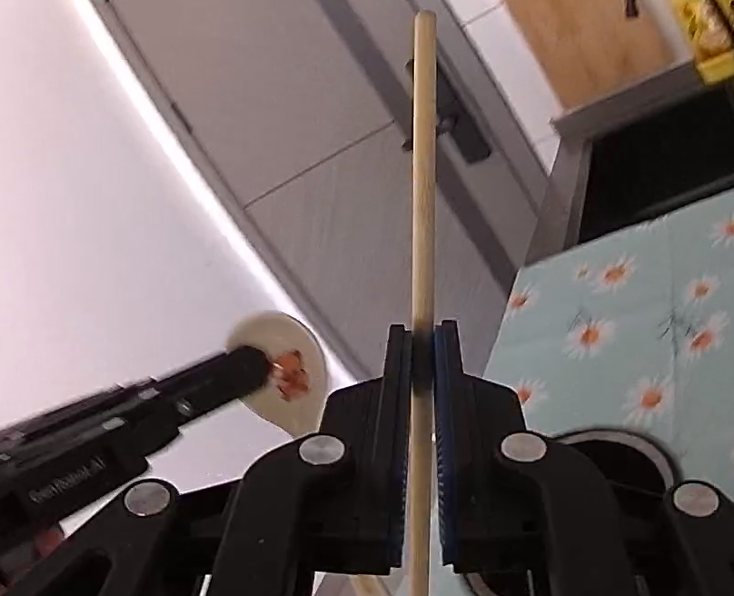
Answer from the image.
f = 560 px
Query: The holder at (615, 447) or the surface at (101, 207), farther from camera?
Result: the surface at (101, 207)
Query: The surface at (254, 304) or the surface at (560, 179), farther from camera?
Result: the surface at (254, 304)
Query: The surface at (51, 474) or the surface at (347, 236), farther from camera?
Result: the surface at (347, 236)
Query: distance camera the surface at (251, 272)
Result: 1.76 meters
Query: What depth would a depth sensor at the camera report for the surface at (242, 302)?
Result: 1.71 meters
Query: Compute the norm of the vector from the surface at (347, 236) to the holder at (615, 447).
Result: 1.35 meters
